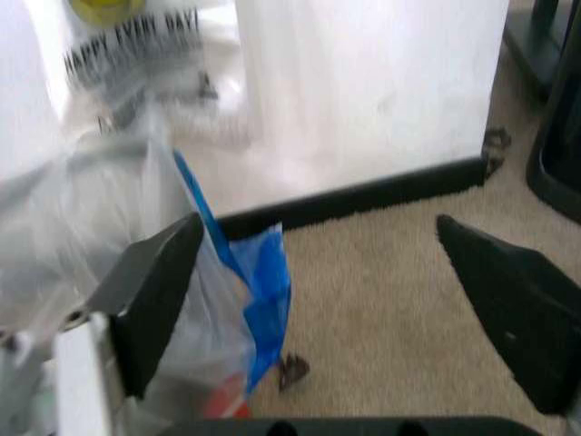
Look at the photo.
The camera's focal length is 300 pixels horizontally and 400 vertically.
[request] how much further is the point at column 332, row 74 than the point at column 92, row 23 from the cam
Measure in inches. Return JSON.
[reply] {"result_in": 4.0}
[request] Are the camera and the point at column 322, row 89 separated by more than 10 inches? Return JSON.
[reply] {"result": true}
[request] Quick one: how much further out is the point at column 519, row 232 than the point at column 231, row 17? Measure in inches. Return JSON.
[reply] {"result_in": 4.9}
